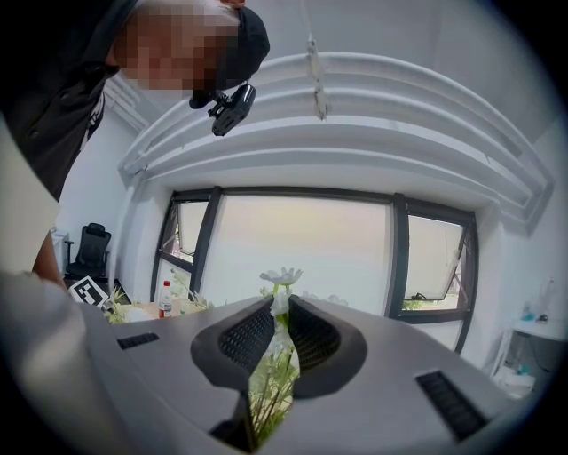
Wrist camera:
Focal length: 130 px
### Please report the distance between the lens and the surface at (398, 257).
72.6 cm

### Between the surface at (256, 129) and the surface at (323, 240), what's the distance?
90.1 cm

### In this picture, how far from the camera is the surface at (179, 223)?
147.6 cm

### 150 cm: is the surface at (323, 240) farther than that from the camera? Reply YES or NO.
NO

